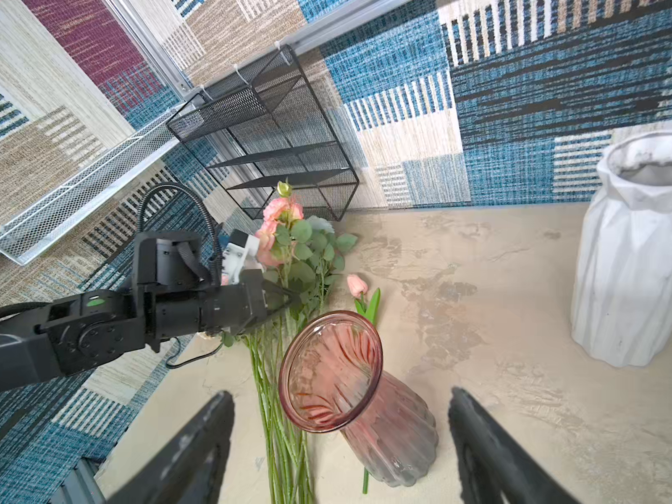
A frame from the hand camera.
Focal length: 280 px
### How much left-right adjustment before the fingers are lined up with the white faceted vase @ column 649, row 261?
239 mm right

### Quick one: depth of the white faceted vase @ column 649, row 261?
220 mm

